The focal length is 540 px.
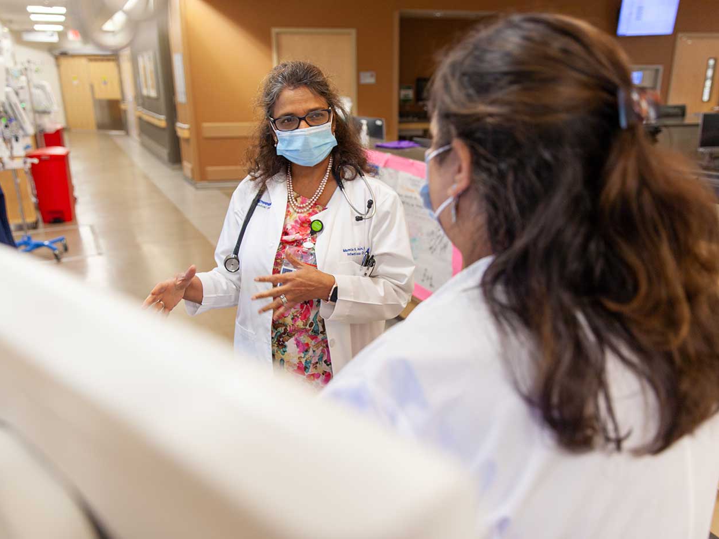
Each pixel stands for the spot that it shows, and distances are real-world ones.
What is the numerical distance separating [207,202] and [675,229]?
23.4 feet

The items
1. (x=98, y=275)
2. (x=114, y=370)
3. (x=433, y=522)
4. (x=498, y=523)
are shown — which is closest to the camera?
(x=433, y=522)

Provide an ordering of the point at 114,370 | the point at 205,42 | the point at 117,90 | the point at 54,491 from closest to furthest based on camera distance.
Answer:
1. the point at 114,370
2. the point at 54,491
3. the point at 205,42
4. the point at 117,90

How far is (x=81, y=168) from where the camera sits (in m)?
10.2

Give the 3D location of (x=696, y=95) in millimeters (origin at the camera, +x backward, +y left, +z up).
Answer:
(-10229, -6253, 3228)

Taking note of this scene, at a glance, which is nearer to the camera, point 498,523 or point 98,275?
point 498,523

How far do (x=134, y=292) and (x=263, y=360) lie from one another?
9.60 ft

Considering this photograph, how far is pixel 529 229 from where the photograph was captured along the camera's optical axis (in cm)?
61

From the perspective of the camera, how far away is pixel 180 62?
318 inches

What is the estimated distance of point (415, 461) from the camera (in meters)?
0.22

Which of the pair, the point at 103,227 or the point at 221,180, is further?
the point at 221,180

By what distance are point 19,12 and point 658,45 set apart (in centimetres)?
1349

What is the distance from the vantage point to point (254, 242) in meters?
1.64

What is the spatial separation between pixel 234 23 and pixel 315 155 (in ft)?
23.4

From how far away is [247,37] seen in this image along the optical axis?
25.9 feet

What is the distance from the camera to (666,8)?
9140mm

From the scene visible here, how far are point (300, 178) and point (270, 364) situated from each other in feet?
1.92

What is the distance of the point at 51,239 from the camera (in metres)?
5.43

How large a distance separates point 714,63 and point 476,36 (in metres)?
11.9

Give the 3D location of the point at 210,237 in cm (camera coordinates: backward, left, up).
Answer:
(-563, 155, 33)

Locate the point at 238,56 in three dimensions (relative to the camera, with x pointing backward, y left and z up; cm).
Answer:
(-793, 177, 312)

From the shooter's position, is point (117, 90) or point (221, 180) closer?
point (221, 180)

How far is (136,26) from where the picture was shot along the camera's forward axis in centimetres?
1134
